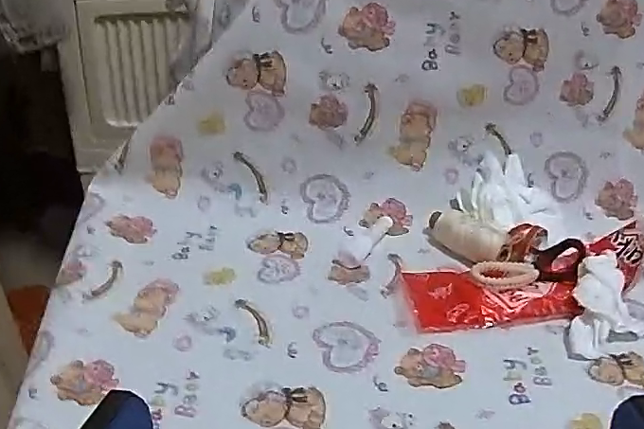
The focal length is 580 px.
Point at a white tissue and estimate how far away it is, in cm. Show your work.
Position in the image: (498, 197)
Edges: (475, 175), (559, 221)
Size in the image = √((559 - 475)² + (221 - 175)²) = 96 px
Actual size ≈ 6.4 cm
Distance from the camera = focal length · actual size / size in the image = 580 · 6.4 / 96 = 38.7 cm
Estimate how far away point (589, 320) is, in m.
0.297
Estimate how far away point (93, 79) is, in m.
0.647
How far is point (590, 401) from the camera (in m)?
0.257
